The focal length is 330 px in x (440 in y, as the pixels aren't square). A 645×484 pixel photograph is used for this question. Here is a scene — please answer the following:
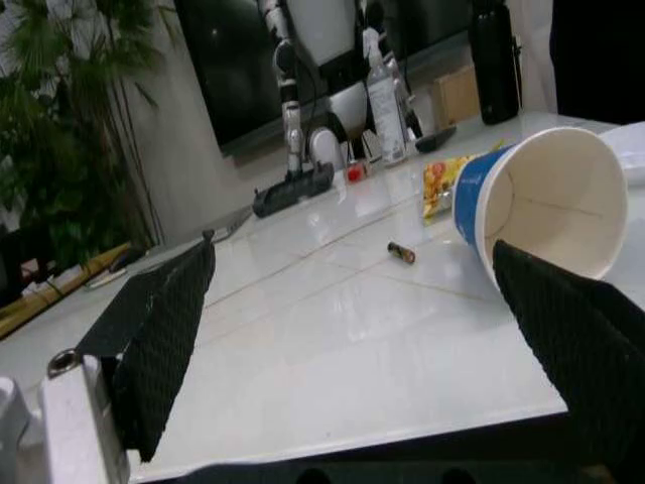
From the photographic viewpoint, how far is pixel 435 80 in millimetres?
2154

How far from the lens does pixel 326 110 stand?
1.069 metres

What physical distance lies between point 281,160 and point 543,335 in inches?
101.83

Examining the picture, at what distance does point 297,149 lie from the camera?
1.081 meters

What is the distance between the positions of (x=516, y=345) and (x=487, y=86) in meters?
0.585

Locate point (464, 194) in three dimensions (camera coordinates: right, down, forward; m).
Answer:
(0.119, -0.032, 0.270)

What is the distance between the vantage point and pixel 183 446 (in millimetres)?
248

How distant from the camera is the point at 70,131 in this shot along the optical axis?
2342 millimetres

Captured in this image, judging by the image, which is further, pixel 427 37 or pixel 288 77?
pixel 427 37

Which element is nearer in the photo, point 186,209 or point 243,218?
point 243,218

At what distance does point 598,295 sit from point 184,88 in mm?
2912

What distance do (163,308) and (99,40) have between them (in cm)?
290.0

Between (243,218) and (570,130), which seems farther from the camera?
(243,218)

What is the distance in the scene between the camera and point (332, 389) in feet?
0.777

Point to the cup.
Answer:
(549, 207)

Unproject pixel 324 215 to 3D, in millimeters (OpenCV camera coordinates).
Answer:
(7, -42, 620)

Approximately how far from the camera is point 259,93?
7.828ft

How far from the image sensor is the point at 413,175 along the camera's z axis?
1.975 ft
